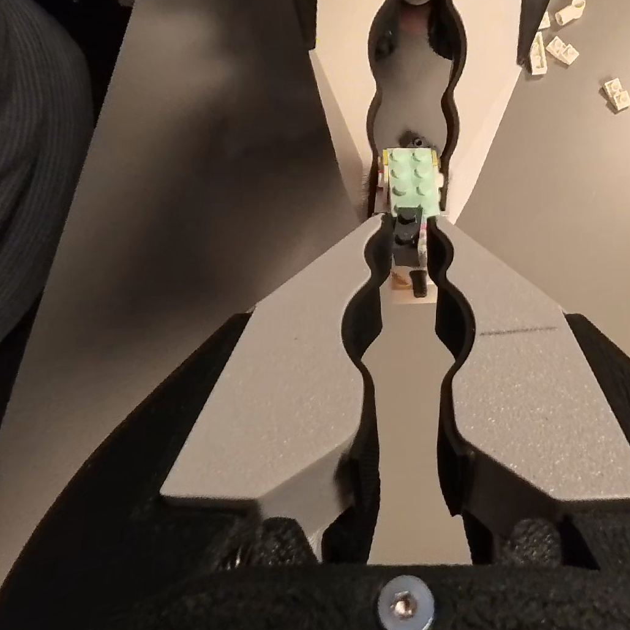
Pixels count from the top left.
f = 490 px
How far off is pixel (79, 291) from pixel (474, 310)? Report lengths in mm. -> 246
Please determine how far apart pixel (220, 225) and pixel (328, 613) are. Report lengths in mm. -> 239
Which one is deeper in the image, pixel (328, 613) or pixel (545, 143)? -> pixel (545, 143)
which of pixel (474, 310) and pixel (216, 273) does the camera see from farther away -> pixel (216, 273)
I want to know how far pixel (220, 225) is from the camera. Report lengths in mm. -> 273
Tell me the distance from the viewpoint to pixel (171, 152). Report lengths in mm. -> 287
